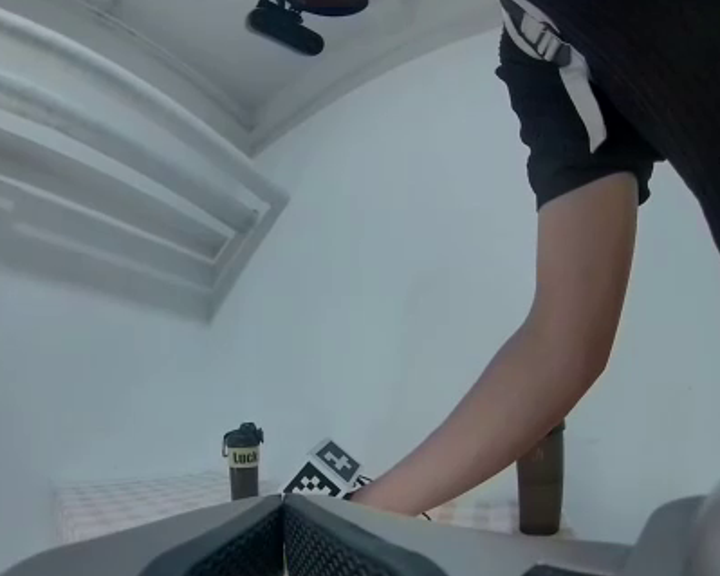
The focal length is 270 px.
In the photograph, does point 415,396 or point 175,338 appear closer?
point 415,396

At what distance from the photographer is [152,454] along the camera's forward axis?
69.6 cm

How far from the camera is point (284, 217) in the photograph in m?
1.152

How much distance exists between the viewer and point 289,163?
4.156 feet

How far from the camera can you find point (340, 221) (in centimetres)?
100.5

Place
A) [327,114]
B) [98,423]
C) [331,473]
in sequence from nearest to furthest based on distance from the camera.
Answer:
[331,473] < [98,423] < [327,114]

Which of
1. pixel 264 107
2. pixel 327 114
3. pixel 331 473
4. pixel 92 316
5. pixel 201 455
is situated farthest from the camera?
pixel 264 107

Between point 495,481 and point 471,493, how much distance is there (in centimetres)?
6.8

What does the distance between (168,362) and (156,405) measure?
0.192 metres

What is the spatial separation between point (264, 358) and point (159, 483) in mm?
603

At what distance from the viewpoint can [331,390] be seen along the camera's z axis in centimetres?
79.1

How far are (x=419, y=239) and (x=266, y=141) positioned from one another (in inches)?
46.04

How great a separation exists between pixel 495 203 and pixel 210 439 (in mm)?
1365

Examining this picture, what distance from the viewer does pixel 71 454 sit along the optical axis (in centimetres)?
44.2

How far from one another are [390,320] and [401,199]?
0.405 metres

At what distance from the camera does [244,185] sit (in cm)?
102.4

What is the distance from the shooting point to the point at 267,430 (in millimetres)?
830

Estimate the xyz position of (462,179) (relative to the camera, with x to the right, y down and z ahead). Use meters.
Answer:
(0.318, -0.335, 0.852)

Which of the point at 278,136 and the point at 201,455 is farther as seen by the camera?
the point at 278,136

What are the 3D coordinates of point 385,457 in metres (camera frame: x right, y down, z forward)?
(0.087, 0.451, 0.655)

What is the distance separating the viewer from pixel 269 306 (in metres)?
1.020

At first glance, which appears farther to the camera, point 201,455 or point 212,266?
point 212,266

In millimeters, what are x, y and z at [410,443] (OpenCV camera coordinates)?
(148, 395, 647)
